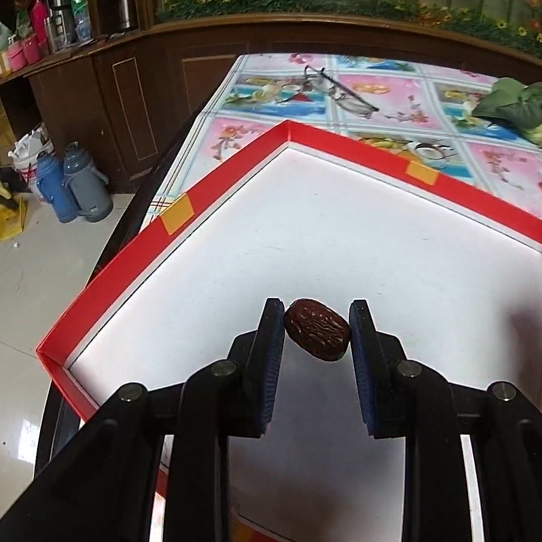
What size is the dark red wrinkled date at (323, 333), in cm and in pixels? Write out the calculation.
Physical size ≈ 2.5 cm
Endpoints: (288, 308), (345, 349)
Apparent size = √((345 − 288)² + (349 − 308)²) = 70 px
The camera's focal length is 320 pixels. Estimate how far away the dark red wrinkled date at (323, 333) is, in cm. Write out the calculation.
Distance from the camera = focal length × physical size ÷ apparent size = 320 × 2.5 ÷ 70 = 11.4 cm
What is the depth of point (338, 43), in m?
0.99
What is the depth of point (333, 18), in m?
0.92
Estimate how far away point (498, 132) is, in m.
0.35
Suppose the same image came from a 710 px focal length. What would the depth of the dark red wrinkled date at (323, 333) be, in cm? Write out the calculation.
Distance from the camera = focal length × physical size ÷ apparent size = 710 × 2.5 ÷ 70 = 25.4 cm
